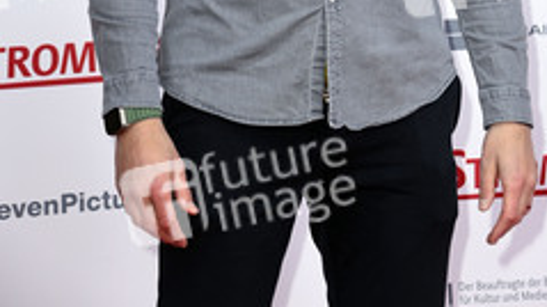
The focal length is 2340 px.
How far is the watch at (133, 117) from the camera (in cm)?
349.0
